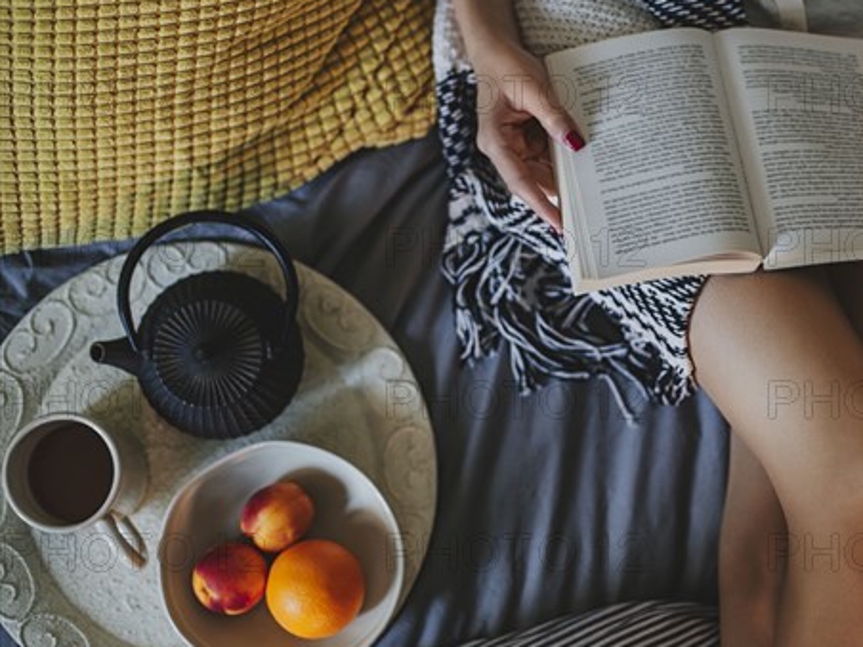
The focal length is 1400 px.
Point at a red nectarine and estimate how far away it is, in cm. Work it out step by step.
Location: (277, 516)
Edge pixels: (247, 535), (308, 497)
Span in the image = √((308 − 247)² + (535 − 497)²) = 72 px
Real span ≈ 5.7 cm
Depth = focal length × real span ÷ span in the image = 1400 × 5.7 ÷ 72 = 110.8 cm
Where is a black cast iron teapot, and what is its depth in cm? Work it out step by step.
Location: (212, 340)
Edge pixels: (182, 214), (235, 436)
Span in the image = √((235 − 182)² + (436 − 214)²) = 228 px
Real span ≈ 17.7 cm
Depth = focal length × real span ÷ span in the image = 1400 × 17.7 ÷ 228 = 108.7 cm
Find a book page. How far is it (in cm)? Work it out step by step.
Location: (650, 155)
Edge pixels: (632, 37), (674, 271)
Span in the image = √((674 − 632)² + (271 − 37)²) = 238 px
Real span ≈ 17.8 cm
Depth = focal length × real span ÷ span in the image = 1400 × 17.8 ÷ 238 = 104.7 cm
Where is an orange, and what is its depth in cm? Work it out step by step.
Location: (315, 588)
Edge pixels: (285, 628), (344, 548)
Span in the image = √((344 − 285)² + (628 − 548)²) = 99 px
Real span ≈ 7.7 cm
Depth = focal length × real span ÷ span in the image = 1400 × 7.7 ÷ 99 = 108.9 cm
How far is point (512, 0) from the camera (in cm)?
117.7
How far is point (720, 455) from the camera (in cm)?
122.0
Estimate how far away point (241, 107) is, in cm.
114.1
